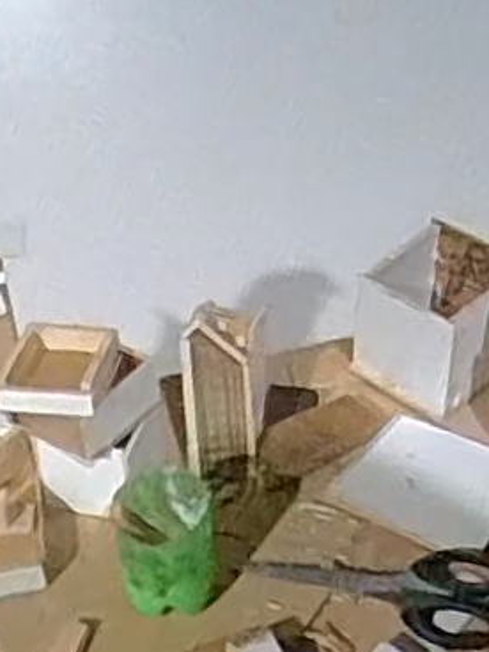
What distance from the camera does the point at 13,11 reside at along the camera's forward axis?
1.280 m

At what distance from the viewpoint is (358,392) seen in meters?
0.759

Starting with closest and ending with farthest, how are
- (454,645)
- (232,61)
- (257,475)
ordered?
(454,645)
(257,475)
(232,61)

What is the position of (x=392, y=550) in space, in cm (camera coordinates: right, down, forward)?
(8.9, 13.5, 63.7)

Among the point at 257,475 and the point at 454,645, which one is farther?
the point at 257,475

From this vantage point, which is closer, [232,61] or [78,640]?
[78,640]

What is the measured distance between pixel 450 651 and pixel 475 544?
77mm

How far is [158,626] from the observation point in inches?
23.63

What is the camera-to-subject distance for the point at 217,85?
1230mm

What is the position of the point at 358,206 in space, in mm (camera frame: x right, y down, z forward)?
(146, -154, 1364)

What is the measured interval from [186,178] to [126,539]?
2.644ft

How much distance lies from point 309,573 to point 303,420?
0.120 m

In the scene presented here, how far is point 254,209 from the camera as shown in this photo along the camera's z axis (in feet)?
4.273

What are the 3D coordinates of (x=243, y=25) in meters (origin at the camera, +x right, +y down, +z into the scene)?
(-0.002, -0.330, 1.160)

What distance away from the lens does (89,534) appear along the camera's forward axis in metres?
0.670

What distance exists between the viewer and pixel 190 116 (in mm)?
1302

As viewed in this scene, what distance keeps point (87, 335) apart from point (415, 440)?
22.9 cm

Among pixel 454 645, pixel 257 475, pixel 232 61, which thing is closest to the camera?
pixel 454 645

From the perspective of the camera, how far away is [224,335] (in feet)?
2.242

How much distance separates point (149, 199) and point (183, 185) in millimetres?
63

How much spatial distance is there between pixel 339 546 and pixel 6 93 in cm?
87.0

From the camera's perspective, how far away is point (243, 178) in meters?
1.279
